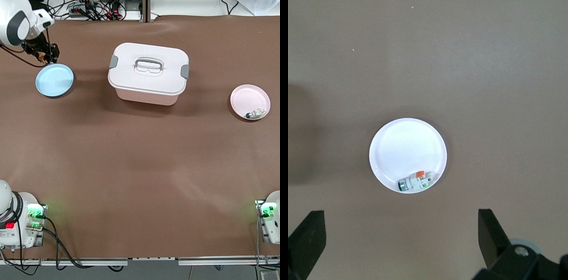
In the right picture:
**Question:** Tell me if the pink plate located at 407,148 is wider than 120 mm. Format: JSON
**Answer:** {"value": true}

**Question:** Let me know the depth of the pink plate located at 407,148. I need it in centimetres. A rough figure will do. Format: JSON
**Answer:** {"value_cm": 63}

